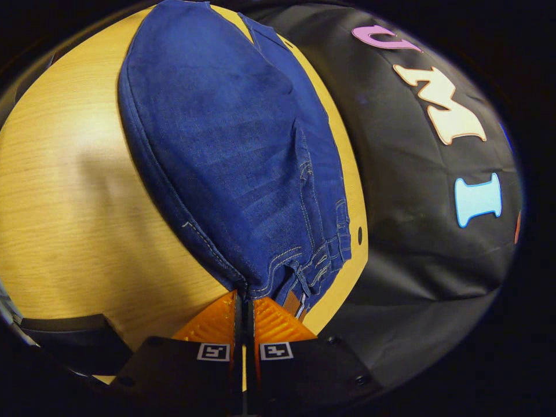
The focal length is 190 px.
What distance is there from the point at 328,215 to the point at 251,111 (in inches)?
7.75

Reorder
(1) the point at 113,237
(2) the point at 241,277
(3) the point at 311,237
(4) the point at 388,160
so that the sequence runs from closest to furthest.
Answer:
(1) the point at 113,237, (2) the point at 241,277, (3) the point at 311,237, (4) the point at 388,160

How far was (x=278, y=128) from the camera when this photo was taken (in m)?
0.193

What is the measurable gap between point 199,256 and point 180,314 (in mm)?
48

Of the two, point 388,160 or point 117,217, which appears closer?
point 117,217

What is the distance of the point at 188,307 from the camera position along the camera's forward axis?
0.094m

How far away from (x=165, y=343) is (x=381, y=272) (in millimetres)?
839

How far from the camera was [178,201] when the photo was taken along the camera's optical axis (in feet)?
0.316

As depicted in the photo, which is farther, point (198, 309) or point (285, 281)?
point (285, 281)

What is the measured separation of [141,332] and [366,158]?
740mm

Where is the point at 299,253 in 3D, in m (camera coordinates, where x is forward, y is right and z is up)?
(0.185, 0.023, -0.052)

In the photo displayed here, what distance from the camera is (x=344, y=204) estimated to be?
1.254 feet

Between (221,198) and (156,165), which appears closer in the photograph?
(156,165)

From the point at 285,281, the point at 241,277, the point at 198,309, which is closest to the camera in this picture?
the point at 198,309

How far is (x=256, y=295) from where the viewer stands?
0.127 metres

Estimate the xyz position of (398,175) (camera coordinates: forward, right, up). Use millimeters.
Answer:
(537, 428, 130)

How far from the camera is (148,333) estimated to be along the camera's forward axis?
6.6 centimetres

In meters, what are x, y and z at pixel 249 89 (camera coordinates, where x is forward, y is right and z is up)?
(0.168, -0.025, 0.154)

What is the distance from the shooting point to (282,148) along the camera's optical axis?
194mm

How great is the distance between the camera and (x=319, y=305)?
267 millimetres

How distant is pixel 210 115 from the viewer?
0.125 metres

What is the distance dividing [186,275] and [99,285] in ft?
0.186
